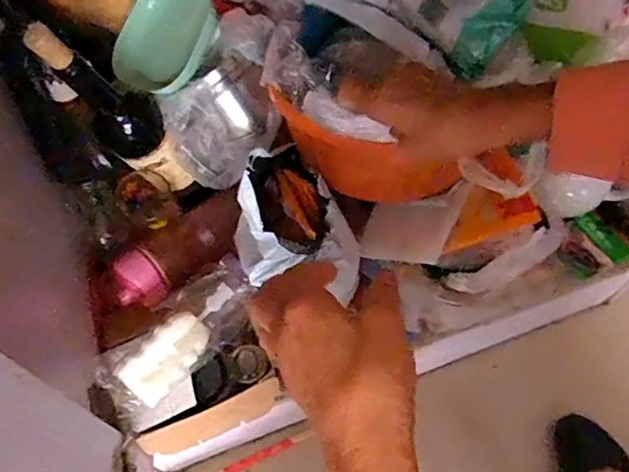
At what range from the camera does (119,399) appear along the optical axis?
1.636 ft

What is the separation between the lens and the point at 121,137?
56.2cm

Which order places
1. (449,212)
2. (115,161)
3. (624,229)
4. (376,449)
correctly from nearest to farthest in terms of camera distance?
1. (376,449)
2. (449,212)
3. (115,161)
4. (624,229)

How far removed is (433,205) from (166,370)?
0.317 m

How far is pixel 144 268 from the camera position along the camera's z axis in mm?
602

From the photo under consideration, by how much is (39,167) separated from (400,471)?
0.526 m

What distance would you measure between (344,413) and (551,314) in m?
0.683

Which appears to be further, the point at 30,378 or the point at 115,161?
the point at 115,161

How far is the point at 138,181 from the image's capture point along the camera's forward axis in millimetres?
620

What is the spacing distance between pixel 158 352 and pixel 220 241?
0.583ft

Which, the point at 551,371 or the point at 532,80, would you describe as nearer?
the point at 532,80

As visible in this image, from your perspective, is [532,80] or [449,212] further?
[449,212]

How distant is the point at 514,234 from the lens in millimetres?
551

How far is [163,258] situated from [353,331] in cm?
41.2

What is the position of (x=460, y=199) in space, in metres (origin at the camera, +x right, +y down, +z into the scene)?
(0.155, -0.039, 0.550)

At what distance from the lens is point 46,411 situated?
1.700 feet

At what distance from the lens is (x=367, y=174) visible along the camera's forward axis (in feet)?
1.863

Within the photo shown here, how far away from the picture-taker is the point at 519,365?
0.777 m

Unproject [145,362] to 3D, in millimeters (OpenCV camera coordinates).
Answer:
(-159, 119, 501)

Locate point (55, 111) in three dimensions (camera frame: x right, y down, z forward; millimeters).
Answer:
(-280, -135, 579)

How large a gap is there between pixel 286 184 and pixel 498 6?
0.273m

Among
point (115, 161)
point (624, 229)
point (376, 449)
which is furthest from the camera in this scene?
point (624, 229)

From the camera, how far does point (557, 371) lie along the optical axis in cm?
77.2
